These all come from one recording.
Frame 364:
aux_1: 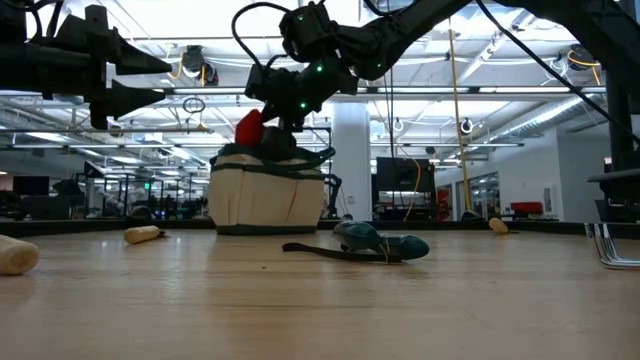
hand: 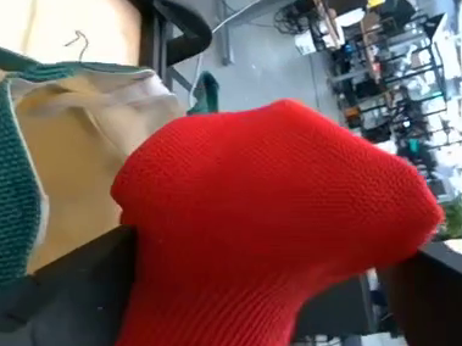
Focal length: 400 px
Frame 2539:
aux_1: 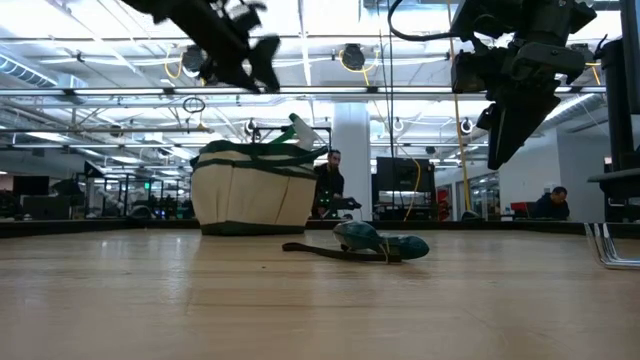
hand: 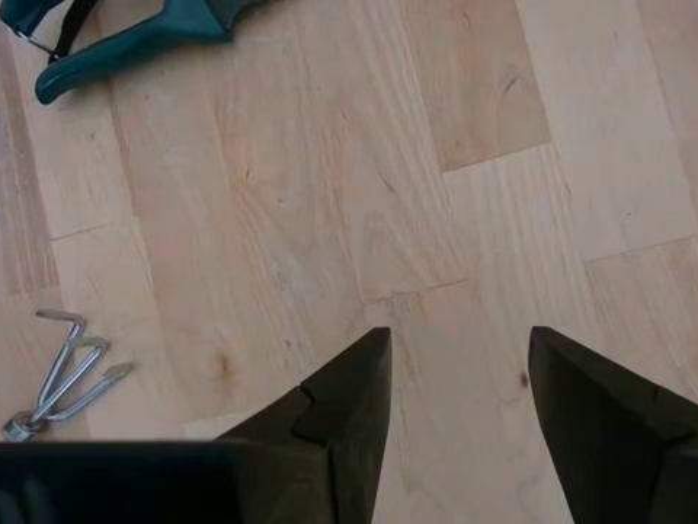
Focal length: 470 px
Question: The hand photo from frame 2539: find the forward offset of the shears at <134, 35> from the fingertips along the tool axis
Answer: 13.8 cm ahead.

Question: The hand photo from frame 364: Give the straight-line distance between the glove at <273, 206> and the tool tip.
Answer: My estimate: 3.0 cm.

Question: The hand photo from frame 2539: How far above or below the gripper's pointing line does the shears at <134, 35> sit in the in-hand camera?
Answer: 7.9 cm up.

